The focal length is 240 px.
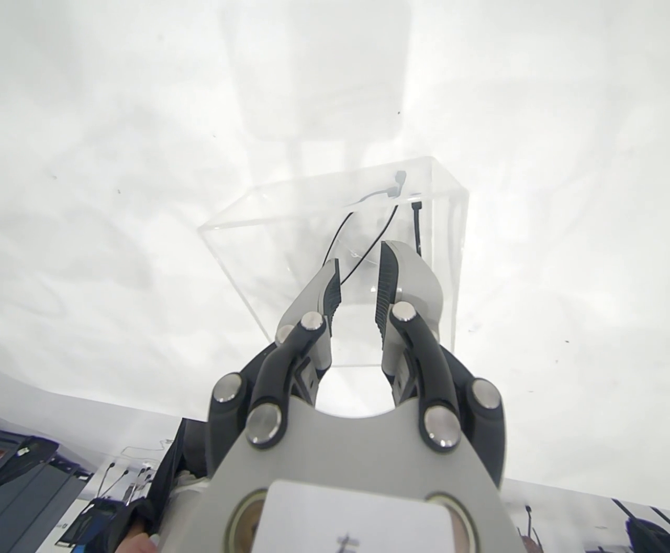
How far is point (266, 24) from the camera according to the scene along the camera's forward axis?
8.4cm

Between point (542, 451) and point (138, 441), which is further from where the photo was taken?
point (138, 441)

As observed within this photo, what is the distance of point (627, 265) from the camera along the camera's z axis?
4.95 inches

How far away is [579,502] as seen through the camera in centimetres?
251.0

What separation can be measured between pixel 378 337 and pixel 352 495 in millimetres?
132

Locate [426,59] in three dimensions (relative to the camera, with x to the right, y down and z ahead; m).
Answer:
(0.026, -0.073, 0.086)

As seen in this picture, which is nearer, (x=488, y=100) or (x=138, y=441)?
(x=488, y=100)

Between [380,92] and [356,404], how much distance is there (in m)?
0.271

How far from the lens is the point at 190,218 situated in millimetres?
133

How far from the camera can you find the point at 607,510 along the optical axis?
248.6cm

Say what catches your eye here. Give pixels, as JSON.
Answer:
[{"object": "clear box", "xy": [240, 262]}]

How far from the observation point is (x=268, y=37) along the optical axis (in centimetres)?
8.6

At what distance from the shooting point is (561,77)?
0.279 feet

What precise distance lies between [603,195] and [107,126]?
231 mm

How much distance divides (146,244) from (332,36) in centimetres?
15.4

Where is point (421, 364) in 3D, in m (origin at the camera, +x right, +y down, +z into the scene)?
(0.019, 0.031, 0.068)

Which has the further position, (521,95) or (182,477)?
(182,477)

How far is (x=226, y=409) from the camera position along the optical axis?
6.7 centimetres
